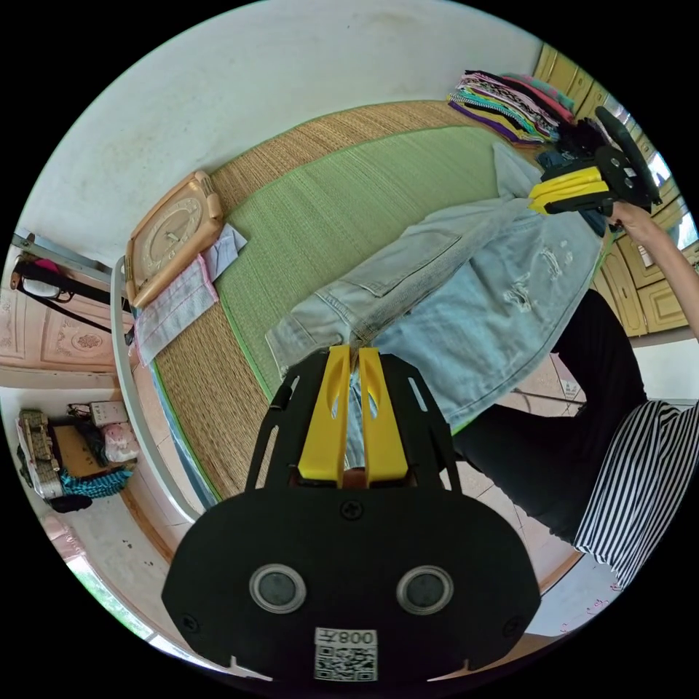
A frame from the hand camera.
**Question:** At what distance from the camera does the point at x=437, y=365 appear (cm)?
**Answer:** 37.0 centimeters

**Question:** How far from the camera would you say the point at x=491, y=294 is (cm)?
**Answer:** 36.6 centimeters

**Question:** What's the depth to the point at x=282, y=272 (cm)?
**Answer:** 40.7 centimeters

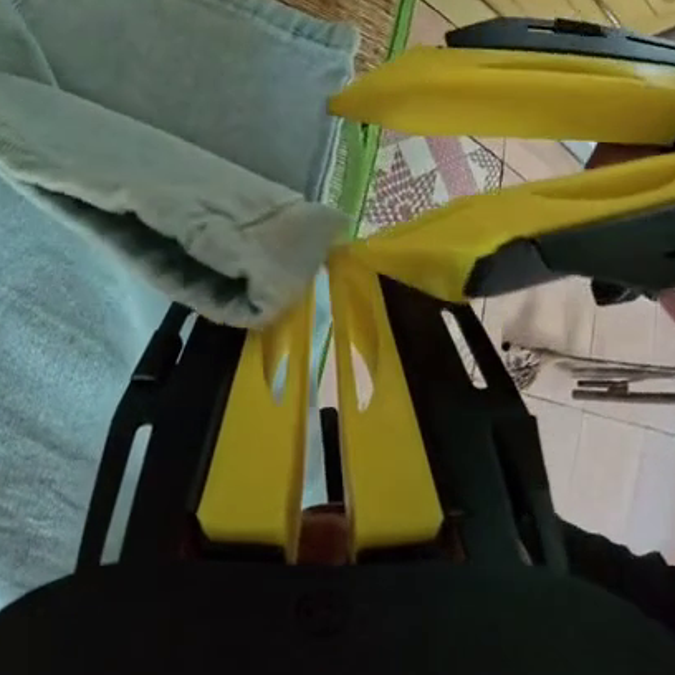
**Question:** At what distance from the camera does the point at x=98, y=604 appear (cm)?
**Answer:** 5.1 centimeters

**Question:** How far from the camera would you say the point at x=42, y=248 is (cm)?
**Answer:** 17.4 centimeters

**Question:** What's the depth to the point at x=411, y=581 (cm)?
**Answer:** 5.6 centimeters

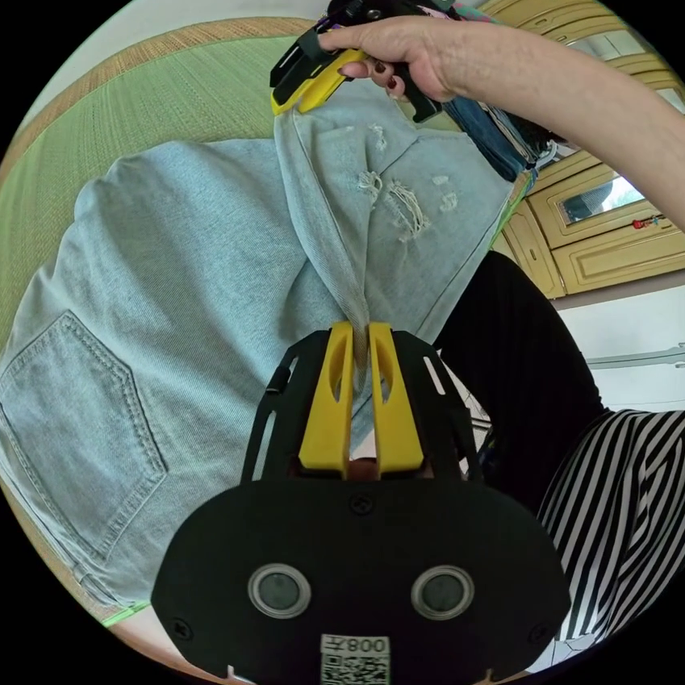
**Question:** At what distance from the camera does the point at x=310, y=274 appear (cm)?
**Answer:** 21.8 centimeters

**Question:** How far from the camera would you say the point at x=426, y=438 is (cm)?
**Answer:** 6.7 centimeters

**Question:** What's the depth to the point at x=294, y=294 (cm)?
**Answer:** 21.6 centimeters

